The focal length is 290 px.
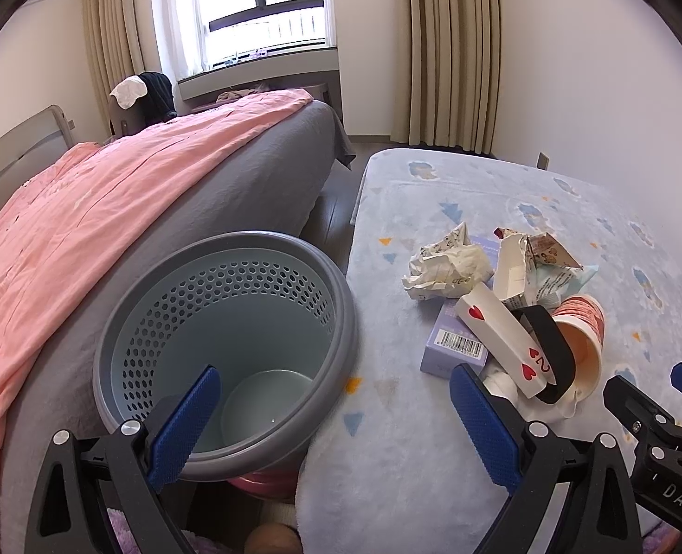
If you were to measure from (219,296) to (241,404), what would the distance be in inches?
7.68

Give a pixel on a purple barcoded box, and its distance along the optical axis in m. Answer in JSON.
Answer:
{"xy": [454, 349], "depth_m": 0.177}

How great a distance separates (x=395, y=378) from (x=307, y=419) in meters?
0.071

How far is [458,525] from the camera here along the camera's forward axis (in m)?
0.114

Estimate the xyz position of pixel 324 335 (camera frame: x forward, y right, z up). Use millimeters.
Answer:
(335, -20, -69)

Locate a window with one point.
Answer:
(260, 20)

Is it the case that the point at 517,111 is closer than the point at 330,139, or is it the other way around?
the point at 330,139

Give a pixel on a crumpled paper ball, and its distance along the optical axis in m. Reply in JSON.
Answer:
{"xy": [445, 267], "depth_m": 0.196}

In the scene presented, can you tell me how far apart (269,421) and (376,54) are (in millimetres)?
2038

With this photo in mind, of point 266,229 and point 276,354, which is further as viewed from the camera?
point 266,229

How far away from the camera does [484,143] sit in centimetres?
164.2

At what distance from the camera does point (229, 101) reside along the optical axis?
1.758 m

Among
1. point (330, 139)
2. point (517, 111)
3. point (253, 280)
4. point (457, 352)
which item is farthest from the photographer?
point (517, 111)

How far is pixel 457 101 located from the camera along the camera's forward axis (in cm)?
149.9

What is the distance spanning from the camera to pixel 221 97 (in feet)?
6.194

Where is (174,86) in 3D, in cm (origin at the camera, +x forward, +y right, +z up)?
(175.2, -141.8, 168.9)

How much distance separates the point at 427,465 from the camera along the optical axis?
0.148m

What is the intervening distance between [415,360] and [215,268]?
26.0cm

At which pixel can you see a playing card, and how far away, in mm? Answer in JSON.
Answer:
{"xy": [501, 337], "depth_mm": 160}

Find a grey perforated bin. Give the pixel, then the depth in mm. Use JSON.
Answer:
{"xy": [227, 349], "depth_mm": 397}

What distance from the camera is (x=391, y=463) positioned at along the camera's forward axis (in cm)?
15.2

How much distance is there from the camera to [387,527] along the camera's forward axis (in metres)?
0.120
